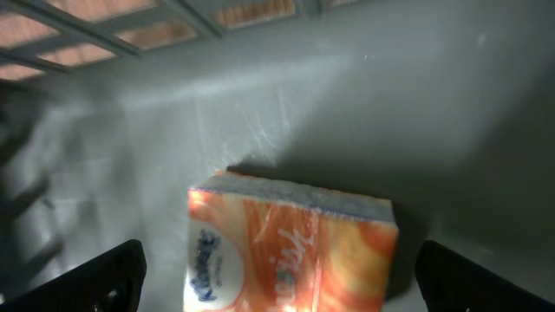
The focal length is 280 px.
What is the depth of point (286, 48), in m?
0.110
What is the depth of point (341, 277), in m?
0.090
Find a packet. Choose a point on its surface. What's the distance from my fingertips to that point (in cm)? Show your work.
Where the fingertips would meet: at (276, 255), depth ~ 9.5 cm
Packet: at (291, 246), depth ~ 9.4 cm
Forward = object depth - fingertip depth = 9.4 - 9.5 = -0.1 cm
Right of the fingertips ~ 0.5 cm
Down from the fingertips ~ -0.4 cm
Distance = sqrt(forward**2 + right**2 + down**2) = sqrt((-0.1)**2 + 0.5**2 + (-0.4)**2) = 0.6 cm
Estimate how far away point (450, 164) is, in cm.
10.4
